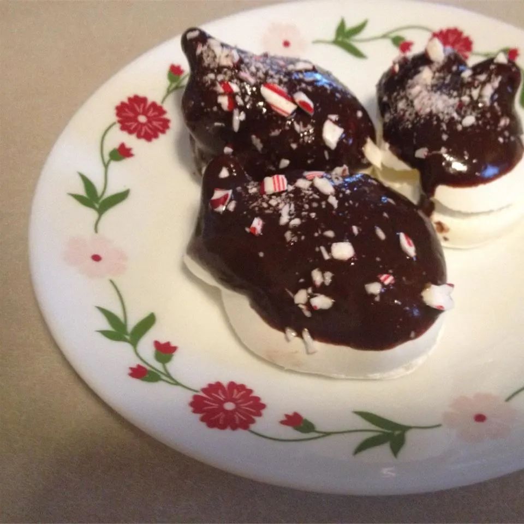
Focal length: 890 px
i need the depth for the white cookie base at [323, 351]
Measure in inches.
The depth is 9.9 inches.
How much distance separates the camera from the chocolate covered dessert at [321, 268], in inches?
It's 9.7 inches away.
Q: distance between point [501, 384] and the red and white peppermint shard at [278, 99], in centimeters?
The distance is about 10.7 centimeters.
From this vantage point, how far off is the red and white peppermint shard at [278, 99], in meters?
I'd say 0.270 meters.
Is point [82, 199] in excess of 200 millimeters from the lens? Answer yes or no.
yes
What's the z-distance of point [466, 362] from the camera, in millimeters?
Close to 266 millimeters.
